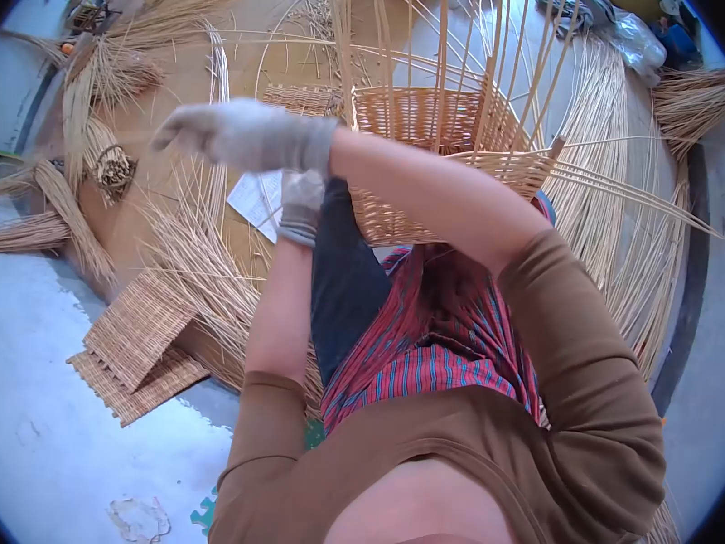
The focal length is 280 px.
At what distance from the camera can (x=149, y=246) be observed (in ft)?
2.811

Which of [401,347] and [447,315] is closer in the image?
[401,347]

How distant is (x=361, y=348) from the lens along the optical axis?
45.9 centimetres

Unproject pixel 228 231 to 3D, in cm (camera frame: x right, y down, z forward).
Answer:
(-45.4, -13.9, 86.3)

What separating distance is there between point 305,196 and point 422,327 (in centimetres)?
34.1

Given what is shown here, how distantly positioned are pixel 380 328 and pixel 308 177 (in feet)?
0.883

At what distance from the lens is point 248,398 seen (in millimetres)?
312

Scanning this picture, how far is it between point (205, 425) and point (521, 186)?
980 mm

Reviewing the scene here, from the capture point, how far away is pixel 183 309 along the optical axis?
796 mm

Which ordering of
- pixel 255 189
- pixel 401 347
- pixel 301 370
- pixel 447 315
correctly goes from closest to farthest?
pixel 301 370 < pixel 401 347 < pixel 447 315 < pixel 255 189

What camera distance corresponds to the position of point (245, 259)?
858 mm

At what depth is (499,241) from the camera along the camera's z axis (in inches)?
8.68

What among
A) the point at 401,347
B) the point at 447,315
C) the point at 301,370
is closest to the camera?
the point at 301,370

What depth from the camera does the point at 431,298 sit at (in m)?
0.634

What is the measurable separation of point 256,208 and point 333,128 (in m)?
0.727

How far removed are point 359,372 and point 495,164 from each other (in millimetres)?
394

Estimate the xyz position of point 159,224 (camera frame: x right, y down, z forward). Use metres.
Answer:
(-0.782, -0.186, 0.862)

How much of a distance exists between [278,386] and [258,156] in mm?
282

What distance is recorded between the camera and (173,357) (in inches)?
32.53

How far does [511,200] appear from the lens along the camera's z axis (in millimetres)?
199

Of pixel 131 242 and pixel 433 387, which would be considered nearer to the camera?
pixel 433 387

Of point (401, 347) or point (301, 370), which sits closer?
point (301, 370)

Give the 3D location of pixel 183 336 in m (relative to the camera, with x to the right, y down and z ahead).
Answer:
(-0.679, 0.248, 0.888)
